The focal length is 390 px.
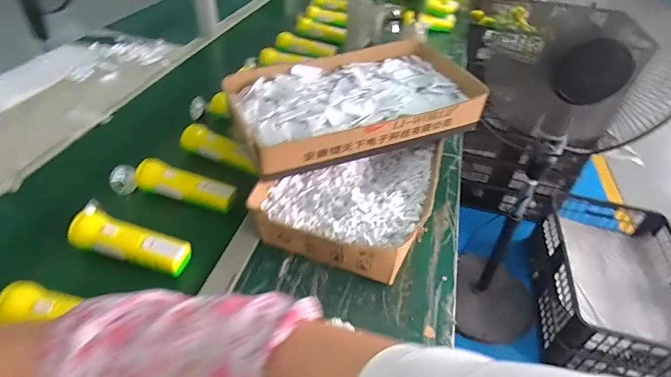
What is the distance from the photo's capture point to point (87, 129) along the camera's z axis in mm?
779

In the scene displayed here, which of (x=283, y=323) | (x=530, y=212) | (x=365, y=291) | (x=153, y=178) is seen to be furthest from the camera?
(x=530, y=212)

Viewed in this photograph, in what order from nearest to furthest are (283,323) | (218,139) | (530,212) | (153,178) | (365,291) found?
(283,323) < (365,291) < (153,178) < (218,139) < (530,212)

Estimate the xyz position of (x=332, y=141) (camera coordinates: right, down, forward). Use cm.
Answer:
(-0.5, -7.1, 59.0)

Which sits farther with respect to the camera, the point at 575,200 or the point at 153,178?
the point at 575,200

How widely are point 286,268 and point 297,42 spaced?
0.766 meters

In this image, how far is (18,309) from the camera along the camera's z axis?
442mm

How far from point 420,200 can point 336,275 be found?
17.7cm

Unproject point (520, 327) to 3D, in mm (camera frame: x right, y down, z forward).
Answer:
(620, 467, 1307)

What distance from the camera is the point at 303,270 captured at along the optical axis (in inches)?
22.28

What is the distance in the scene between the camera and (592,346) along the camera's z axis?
1123 mm

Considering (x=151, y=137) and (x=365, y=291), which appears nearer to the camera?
(x=365, y=291)

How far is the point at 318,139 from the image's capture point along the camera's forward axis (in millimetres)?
581

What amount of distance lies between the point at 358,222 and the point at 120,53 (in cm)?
87.2

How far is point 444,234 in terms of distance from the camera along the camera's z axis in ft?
2.121

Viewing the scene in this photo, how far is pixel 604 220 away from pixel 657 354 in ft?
1.890

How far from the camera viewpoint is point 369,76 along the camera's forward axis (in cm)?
72.5

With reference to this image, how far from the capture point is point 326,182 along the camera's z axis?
0.644 m

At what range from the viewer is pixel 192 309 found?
1.096ft

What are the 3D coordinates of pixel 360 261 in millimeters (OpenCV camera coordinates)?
(34, 100, 532)

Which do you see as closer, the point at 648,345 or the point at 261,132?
the point at 261,132

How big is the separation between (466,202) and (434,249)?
1.374 m

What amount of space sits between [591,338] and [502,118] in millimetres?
786
